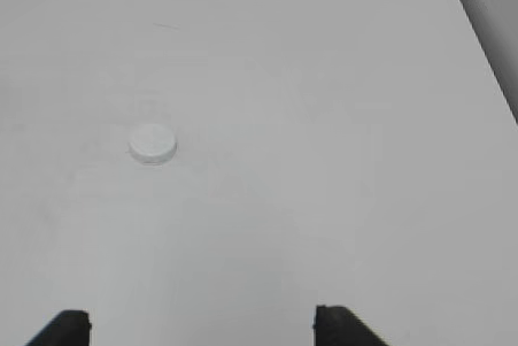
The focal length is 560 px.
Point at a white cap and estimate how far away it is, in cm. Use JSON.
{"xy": [153, 143], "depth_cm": 48.1}
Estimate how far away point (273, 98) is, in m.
0.535
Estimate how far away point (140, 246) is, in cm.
41.9
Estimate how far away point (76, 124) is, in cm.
49.1
